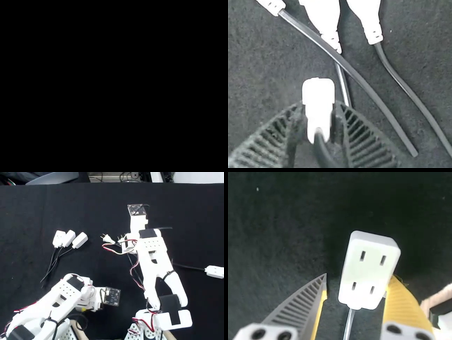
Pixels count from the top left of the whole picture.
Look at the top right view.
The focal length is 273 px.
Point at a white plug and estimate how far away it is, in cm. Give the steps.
Position in the image: (318, 105)
Edge pixels: (305, 110), (332, 110)
Size in the image = 332 − 305 = 27 px
Real size ≈ 1.3 cm
Distance from the camera = focal length × real size ÷ size in the image = 273 × 1.3 ÷ 27 = 13.1 cm
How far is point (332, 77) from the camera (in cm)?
17.7
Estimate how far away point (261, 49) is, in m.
0.176
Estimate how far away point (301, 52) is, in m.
0.175
